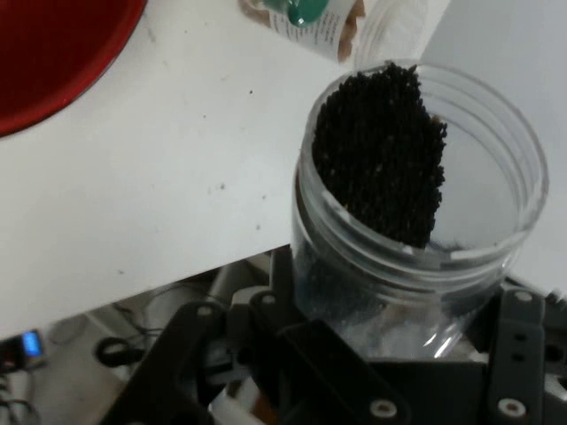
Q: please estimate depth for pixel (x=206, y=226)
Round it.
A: 53cm
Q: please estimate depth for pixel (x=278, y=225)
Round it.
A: 69cm
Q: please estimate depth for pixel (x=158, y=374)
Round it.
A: 11cm
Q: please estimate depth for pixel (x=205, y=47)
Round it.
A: 39cm
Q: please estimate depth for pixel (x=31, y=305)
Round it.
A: 38cm
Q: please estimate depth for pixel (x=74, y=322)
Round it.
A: 142cm
